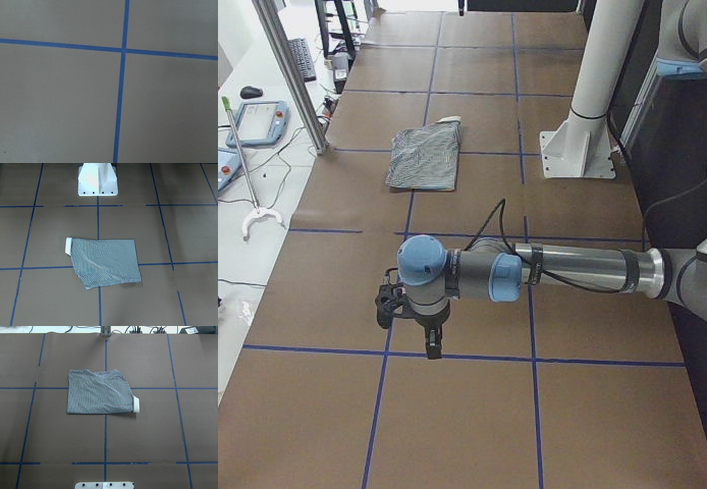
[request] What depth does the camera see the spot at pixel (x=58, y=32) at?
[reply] ~0.354 m.
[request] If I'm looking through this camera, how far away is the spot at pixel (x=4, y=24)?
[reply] ~0.353 m.
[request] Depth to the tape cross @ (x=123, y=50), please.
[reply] ~0.355 m.
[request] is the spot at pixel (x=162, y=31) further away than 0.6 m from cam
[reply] No.
